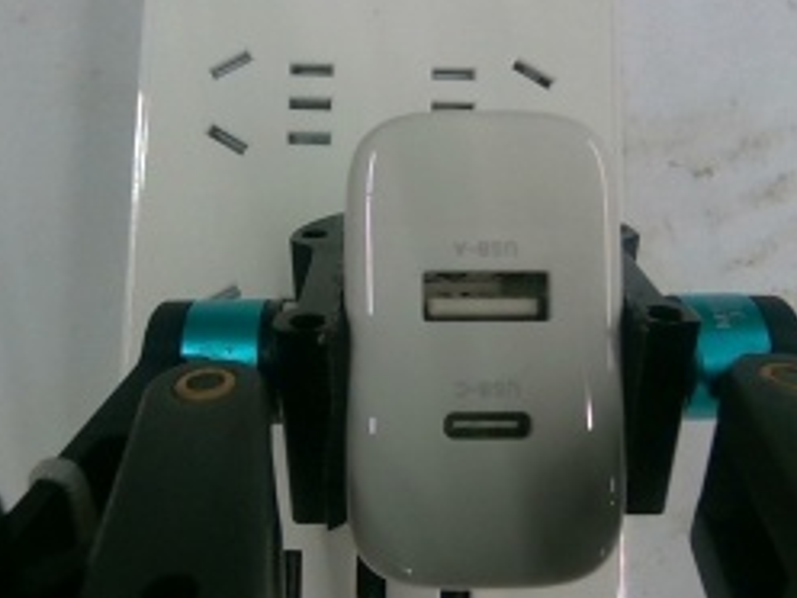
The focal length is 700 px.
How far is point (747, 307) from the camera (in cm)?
9.1
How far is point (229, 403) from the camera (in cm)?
7.3
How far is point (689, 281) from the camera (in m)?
0.152
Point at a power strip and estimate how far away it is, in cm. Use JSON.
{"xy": [329, 30], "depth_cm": 12.5}
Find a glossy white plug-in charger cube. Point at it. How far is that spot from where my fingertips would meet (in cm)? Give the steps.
Where the fingertips would meet: at (456, 351), depth ~ 11.2 cm
Glossy white plug-in charger cube: at (483, 435), depth ~ 8.6 cm
Forward = object depth - fingertip depth = 8.6 - 11.2 = -2.6 cm
Right of the fingertips ~ 0.1 cm
Down from the fingertips ~ 0.9 cm
Distance = sqrt(forward**2 + right**2 + down**2) = sqrt((-2.6)**2 + 0.1**2 + 0.9**2) = 2.8 cm
